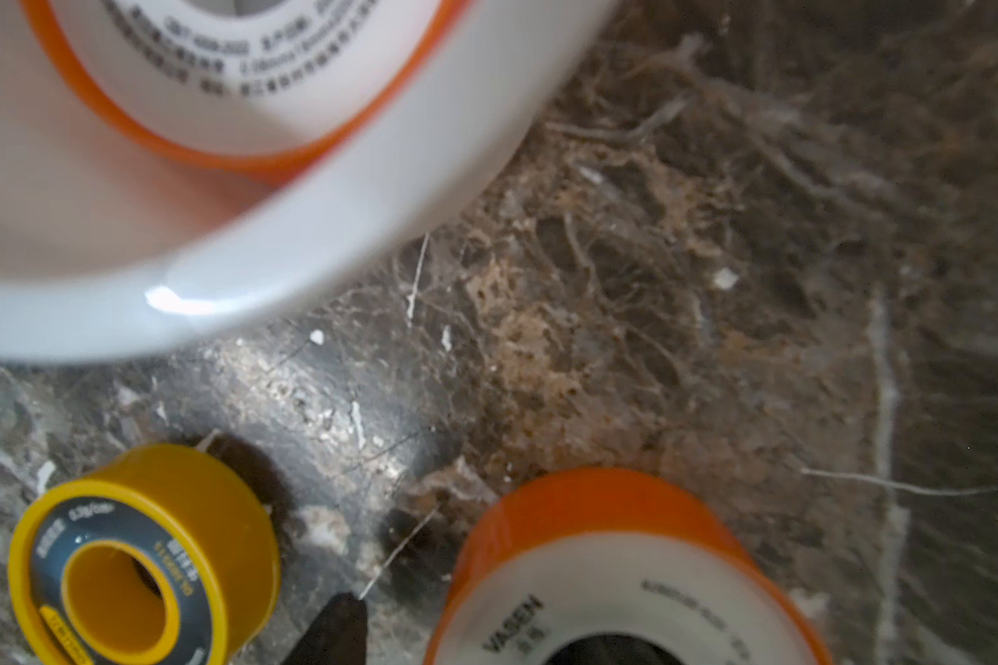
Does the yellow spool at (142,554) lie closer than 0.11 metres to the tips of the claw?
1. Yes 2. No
1. Yes
